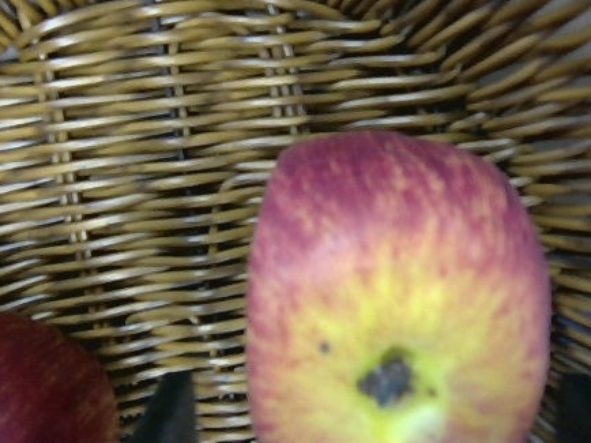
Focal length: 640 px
The surface at [154, 195] lies at roughly 181 millimeters from the camera.
The real-world distance between the surface at [470, 359] and the surface at [204, 209] is approximately 93 millimeters.
The image puts the surface at [429, 109] at a depth of 170 millimeters.
The surface at [470, 359] is at a depth of 117 millimeters.
